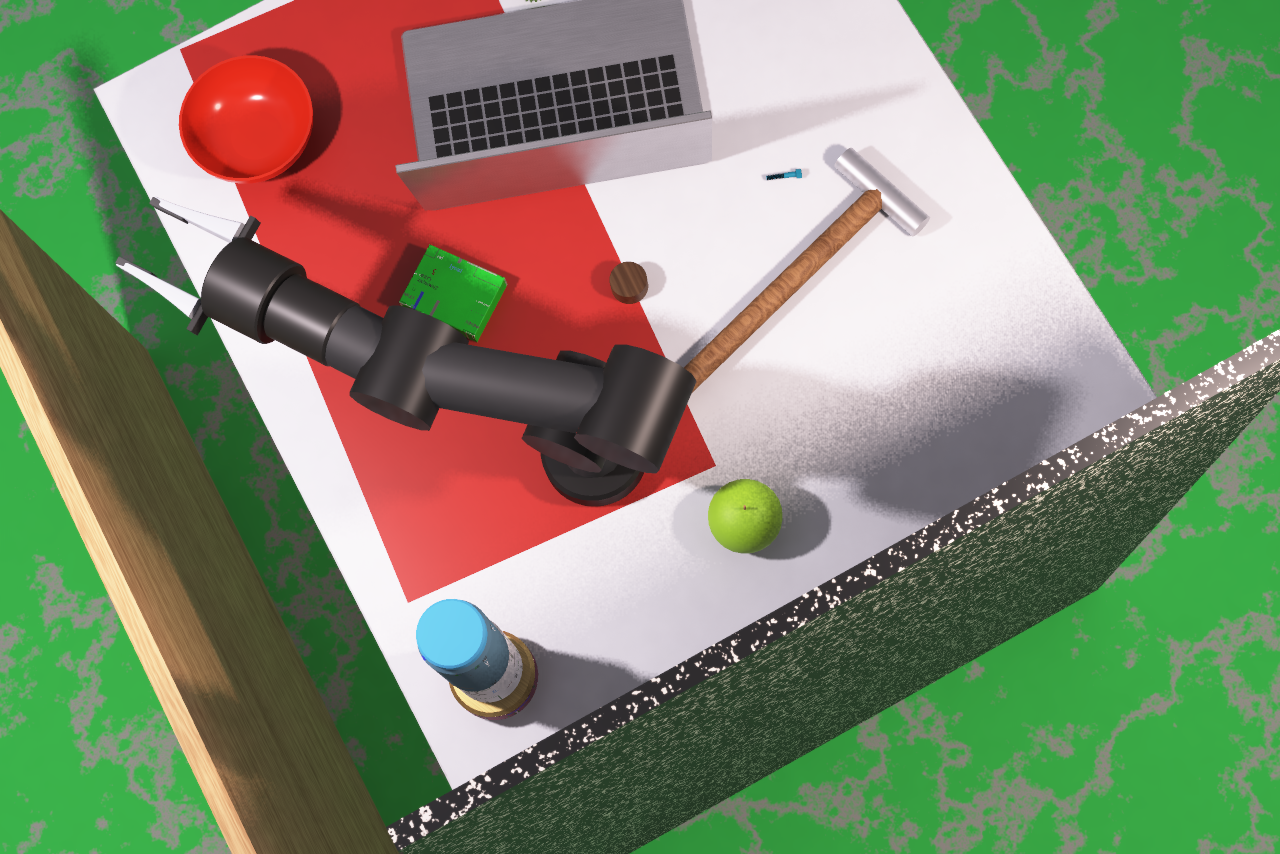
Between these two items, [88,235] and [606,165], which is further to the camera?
[88,235]

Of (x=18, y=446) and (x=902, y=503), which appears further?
(x=18, y=446)

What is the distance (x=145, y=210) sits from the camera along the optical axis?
9.361 ft

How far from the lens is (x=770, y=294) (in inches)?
78.09

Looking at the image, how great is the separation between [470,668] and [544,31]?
765 mm

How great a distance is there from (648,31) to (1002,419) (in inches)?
21.91

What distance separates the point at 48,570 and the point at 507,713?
1.090 metres

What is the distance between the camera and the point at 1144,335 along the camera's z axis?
270.8cm

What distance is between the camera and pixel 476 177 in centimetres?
193.7

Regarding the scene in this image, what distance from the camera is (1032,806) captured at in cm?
255.6

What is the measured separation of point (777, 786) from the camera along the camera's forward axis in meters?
2.583

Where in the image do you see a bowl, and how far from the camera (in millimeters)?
[246,119], 2094 millimeters

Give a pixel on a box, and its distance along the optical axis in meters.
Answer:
(454,292), 2.009 meters

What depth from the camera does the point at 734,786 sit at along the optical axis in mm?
2471

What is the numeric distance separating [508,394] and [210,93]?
597 mm

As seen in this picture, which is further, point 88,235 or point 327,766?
point 88,235

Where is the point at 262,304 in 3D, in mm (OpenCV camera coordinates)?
(-340, -110, 1767)

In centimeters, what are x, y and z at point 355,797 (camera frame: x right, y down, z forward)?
(-36.2, 47.1, 249.1)

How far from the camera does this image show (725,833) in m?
2.572
